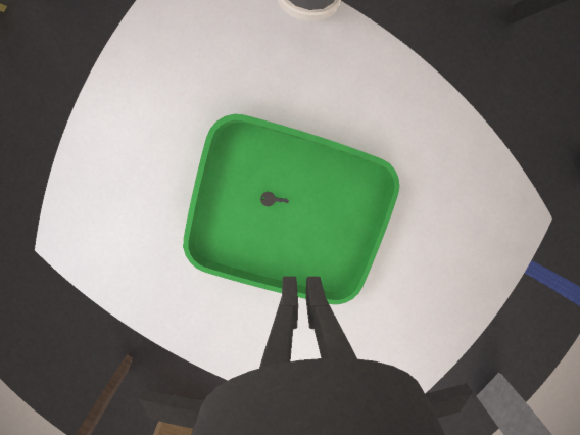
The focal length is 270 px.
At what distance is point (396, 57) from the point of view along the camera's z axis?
0.31 meters

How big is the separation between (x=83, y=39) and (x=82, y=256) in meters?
1.54

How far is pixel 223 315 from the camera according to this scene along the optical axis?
391mm

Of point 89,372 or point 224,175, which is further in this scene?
point 89,372

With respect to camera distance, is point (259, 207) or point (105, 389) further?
point (105, 389)

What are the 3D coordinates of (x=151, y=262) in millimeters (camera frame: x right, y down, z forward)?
(-212, 70, 366)

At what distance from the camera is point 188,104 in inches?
12.51

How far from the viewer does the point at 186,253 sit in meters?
0.34

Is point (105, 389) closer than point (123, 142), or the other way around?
point (123, 142)

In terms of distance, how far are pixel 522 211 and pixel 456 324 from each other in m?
0.26

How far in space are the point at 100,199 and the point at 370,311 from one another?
466 millimetres

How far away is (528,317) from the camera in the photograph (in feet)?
5.16

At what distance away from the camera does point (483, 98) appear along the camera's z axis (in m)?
1.16

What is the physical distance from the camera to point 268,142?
332mm

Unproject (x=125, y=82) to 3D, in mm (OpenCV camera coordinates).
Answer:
(-241, -199, 302)

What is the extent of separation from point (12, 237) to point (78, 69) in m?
1.34

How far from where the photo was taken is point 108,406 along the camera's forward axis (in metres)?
1.61
